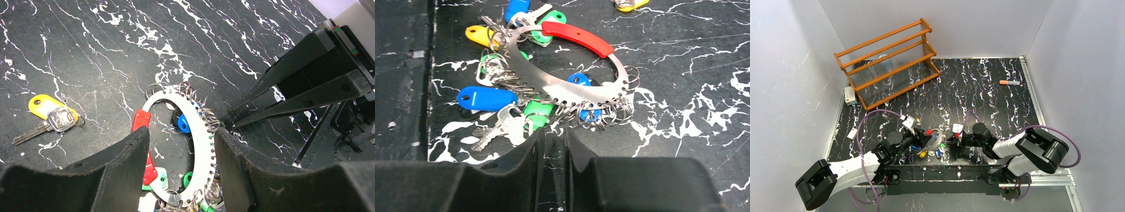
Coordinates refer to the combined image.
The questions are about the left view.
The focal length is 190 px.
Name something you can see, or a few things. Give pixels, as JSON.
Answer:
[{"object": "keyring", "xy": [200, 146]}]

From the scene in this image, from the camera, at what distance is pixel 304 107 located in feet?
0.614

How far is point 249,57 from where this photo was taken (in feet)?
1.097

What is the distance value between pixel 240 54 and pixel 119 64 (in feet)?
0.666

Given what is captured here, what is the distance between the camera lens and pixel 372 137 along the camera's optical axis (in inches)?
13.91

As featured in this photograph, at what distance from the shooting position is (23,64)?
202 millimetres

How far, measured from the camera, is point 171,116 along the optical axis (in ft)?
0.774

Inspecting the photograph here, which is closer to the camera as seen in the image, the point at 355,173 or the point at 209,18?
the point at 355,173

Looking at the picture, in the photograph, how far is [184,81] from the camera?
26.4 centimetres

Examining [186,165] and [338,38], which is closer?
[338,38]

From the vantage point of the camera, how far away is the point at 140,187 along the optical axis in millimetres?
121

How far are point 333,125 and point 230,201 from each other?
0.341m

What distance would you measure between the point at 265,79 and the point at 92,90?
0.628 feet

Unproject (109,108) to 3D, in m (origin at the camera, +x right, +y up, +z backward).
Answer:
(-0.083, -0.001, -0.214)

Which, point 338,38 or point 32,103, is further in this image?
point 32,103

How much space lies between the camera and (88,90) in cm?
21.5

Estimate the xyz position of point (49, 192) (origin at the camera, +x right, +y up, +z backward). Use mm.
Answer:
(-31, -20, -44)

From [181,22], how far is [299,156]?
27.8 cm
